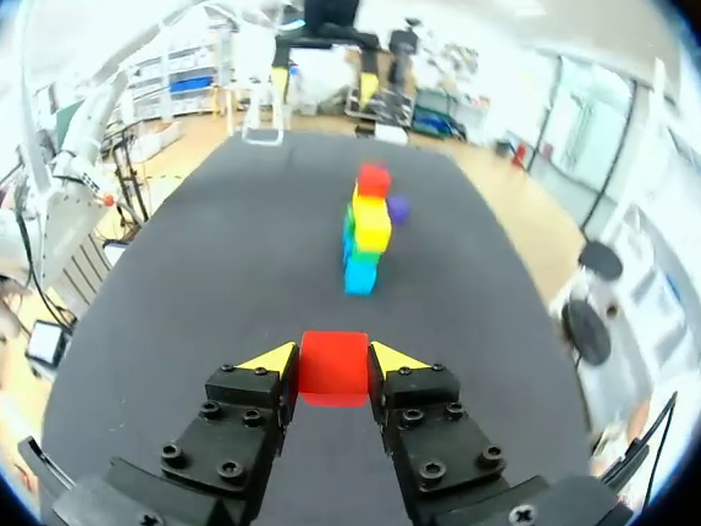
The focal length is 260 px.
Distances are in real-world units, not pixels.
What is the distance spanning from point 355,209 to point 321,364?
219 mm

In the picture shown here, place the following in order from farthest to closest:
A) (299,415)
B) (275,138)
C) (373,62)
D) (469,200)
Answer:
(275,138) > (469,200) > (373,62) > (299,415)

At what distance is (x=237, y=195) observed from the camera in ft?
1.36

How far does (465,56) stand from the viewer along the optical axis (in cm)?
305.6

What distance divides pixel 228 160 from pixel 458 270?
52.5cm

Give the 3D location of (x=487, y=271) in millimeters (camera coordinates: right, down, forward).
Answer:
(220, 15, 374)

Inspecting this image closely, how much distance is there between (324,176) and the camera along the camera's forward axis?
504 millimetres

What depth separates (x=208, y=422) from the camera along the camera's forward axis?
0.05m

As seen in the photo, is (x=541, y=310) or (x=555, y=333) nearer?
(x=555, y=333)

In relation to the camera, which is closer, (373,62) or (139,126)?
(373,62)

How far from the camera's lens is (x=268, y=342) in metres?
0.24

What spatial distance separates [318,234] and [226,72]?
14.484 ft

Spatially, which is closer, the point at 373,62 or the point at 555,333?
the point at 373,62

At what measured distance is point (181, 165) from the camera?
2017 mm

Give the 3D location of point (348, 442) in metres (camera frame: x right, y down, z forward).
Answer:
(0.000, 0.157, 0.185)

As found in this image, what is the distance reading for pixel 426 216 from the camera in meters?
0.46

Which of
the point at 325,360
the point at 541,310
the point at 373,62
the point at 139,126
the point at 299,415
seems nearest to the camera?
the point at 325,360

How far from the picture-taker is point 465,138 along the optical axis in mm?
3950

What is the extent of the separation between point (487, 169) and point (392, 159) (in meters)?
3.21

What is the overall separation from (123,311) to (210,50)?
4.49 meters

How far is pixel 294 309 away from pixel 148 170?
2.76 metres

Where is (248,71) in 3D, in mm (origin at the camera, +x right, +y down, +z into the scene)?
(-1623, -3074, 3064)

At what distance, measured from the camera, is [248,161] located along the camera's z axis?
0.51m
